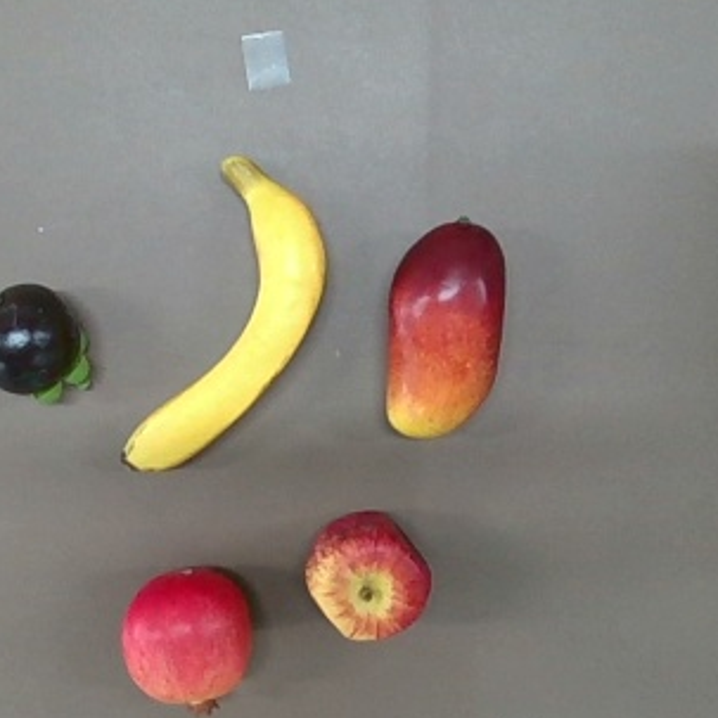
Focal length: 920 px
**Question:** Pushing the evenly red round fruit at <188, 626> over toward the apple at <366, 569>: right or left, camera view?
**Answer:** right

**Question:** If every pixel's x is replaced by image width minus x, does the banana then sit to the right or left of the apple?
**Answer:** right

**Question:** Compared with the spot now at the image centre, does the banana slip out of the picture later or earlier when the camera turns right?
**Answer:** earlier

